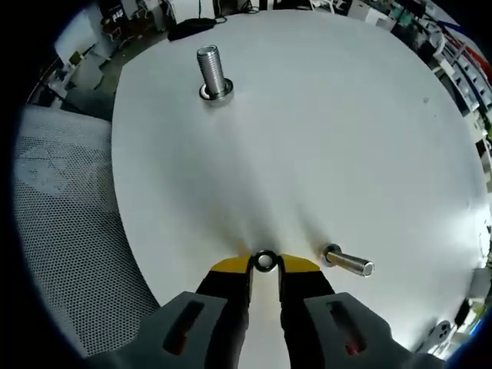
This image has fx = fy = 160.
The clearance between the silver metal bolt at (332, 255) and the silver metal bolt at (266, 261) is 1.6 inches.
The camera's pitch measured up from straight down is 14°.
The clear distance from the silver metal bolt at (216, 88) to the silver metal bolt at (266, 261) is 5.7 inches.
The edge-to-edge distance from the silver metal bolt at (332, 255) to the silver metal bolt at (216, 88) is 6.4 inches.
